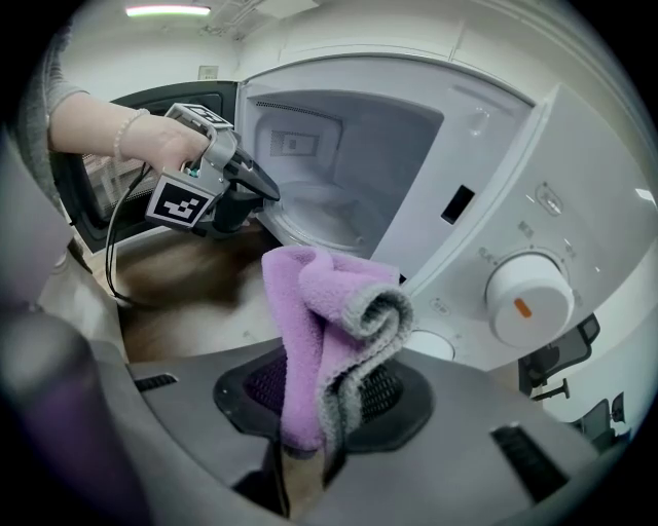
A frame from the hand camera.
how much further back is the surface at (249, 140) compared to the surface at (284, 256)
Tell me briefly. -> Something like 104 mm.
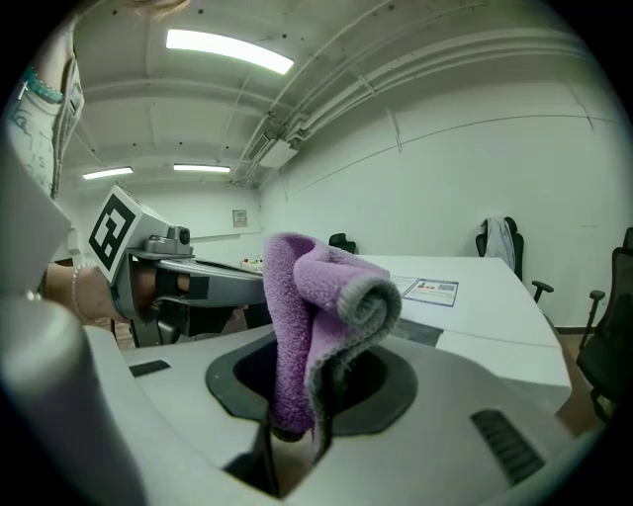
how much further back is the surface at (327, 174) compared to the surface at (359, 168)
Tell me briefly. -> Something like 456 mm.
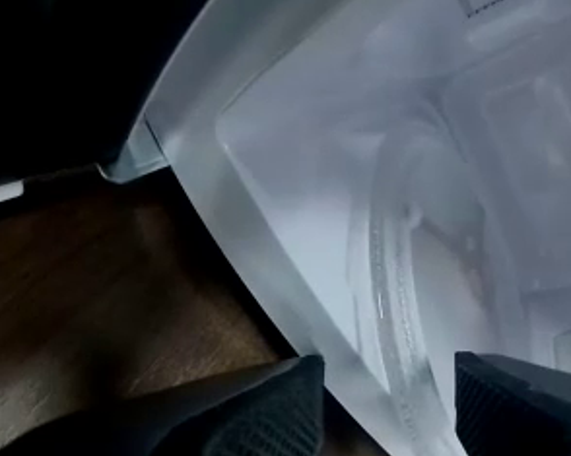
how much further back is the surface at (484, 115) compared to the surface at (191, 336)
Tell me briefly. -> Something like 122 mm.
